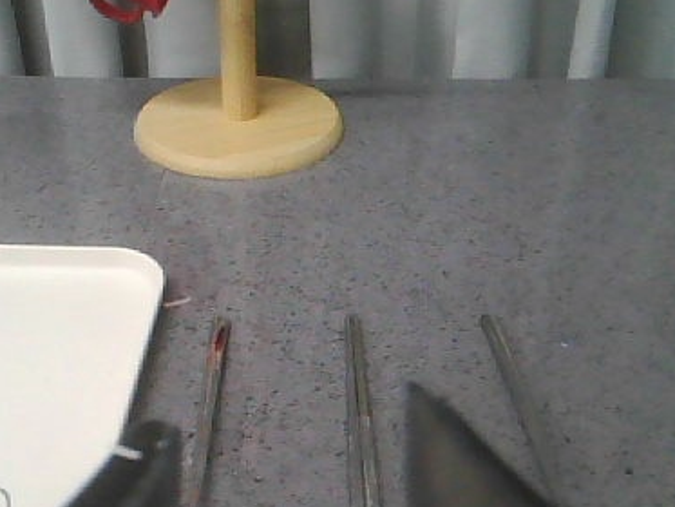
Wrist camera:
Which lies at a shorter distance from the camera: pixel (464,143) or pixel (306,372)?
pixel (306,372)

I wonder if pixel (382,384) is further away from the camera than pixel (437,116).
no

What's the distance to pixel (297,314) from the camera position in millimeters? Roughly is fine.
~461 mm

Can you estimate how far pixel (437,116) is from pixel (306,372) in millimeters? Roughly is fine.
~295 mm

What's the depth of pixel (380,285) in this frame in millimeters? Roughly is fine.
~484 mm

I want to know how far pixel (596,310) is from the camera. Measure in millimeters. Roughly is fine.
~469 mm

